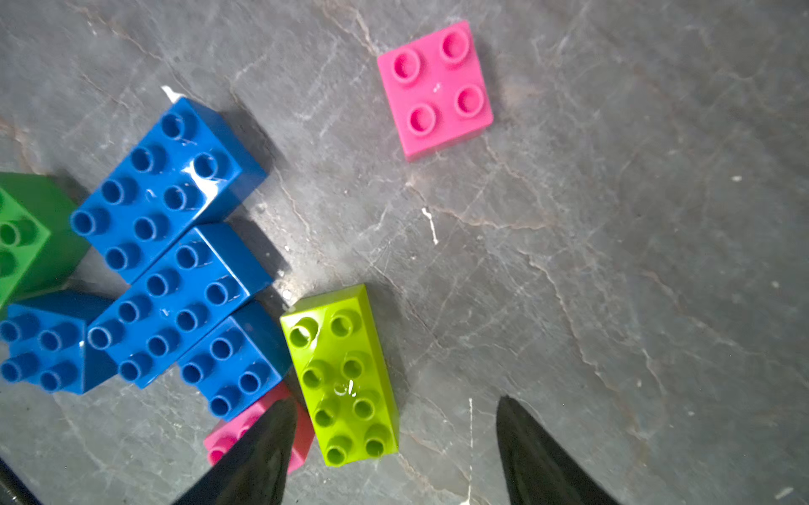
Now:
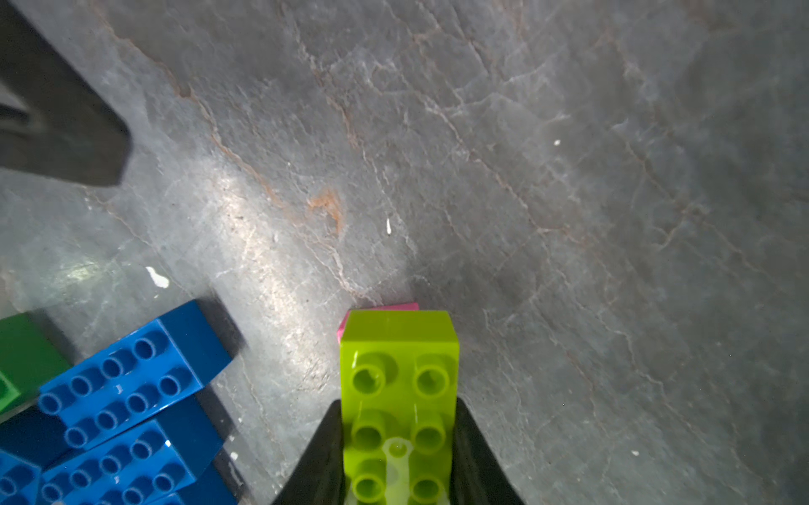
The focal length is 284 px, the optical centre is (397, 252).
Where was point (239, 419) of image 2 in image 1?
[286, 247]
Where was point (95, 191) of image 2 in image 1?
[97, 11]
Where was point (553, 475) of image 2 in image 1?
[646, 230]
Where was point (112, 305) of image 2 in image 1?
[133, 143]
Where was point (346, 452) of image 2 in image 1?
moved
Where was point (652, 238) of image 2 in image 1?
out of view
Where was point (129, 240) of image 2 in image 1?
[140, 60]
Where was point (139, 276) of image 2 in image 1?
[156, 100]
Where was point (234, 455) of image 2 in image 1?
[287, 294]
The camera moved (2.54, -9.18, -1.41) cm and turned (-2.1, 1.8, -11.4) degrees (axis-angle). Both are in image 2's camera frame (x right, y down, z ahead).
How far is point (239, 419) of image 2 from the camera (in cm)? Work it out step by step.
Same point in image 1: (286, 247)
Lens distortion: small, but non-square pixels can throw off triangulation
Depth by eye ~ 13.7 cm
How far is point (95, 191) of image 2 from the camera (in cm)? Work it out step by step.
Same point in image 1: (97, 11)
Lens distortion: small, but non-square pixels can throw off triangulation
Depth by eye ~ 12.0 cm
